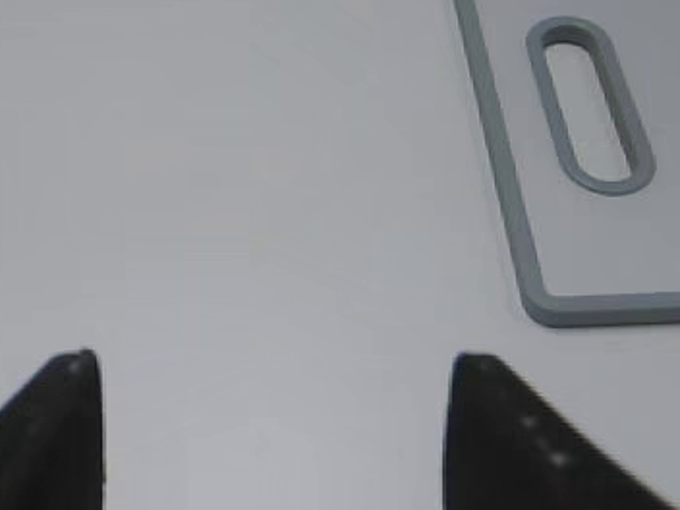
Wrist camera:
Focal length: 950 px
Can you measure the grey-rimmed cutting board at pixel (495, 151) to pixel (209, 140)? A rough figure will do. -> 133 mm
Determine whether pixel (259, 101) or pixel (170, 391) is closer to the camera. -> pixel (170, 391)
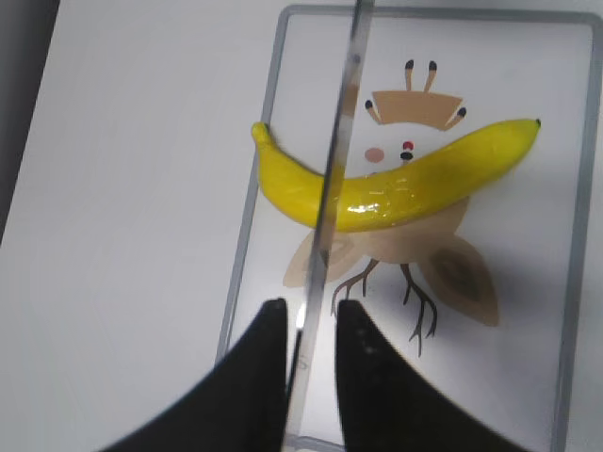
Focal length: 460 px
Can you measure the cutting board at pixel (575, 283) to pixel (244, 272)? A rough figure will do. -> 212 mm
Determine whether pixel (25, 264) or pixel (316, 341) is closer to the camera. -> pixel (316, 341)
